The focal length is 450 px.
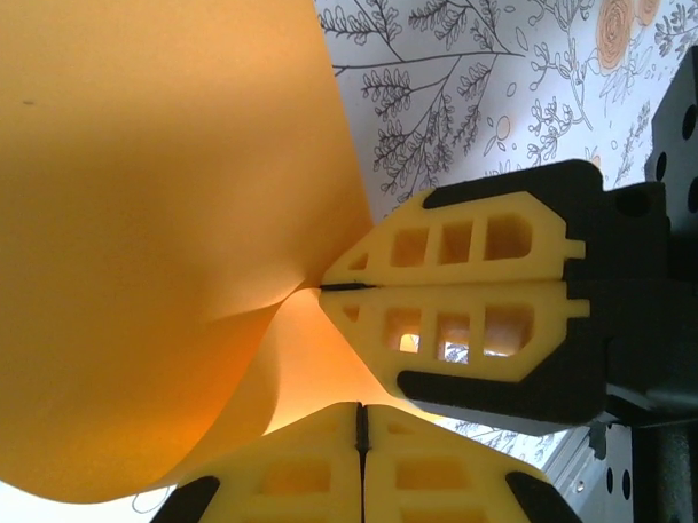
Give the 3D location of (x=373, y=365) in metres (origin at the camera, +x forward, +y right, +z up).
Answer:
(0.100, 0.005, -0.023)

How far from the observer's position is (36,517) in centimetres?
9.1

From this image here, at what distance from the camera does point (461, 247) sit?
0.106m

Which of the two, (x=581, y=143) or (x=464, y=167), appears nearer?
(x=464, y=167)

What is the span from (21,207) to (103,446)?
0.051 meters

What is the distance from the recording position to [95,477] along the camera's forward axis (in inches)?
3.56

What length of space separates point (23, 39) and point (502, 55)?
0.139 metres

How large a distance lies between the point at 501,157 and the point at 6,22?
0.149m

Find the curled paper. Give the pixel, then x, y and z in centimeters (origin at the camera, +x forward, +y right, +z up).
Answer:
[143,216], at (8.8, -4.1, 0.9)

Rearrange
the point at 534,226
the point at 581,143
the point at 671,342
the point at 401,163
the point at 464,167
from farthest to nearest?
the point at 581,143 → the point at 464,167 → the point at 401,163 → the point at 534,226 → the point at 671,342

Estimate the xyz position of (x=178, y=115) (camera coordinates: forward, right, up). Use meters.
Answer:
(0.088, -0.034, 0.029)

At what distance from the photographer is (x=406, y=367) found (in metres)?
0.095

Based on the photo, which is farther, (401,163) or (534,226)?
(401,163)

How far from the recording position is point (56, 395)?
0.279 feet

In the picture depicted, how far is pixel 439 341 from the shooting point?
0.098 meters

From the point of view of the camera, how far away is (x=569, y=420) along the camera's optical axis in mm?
73

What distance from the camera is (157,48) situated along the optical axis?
0.082 meters
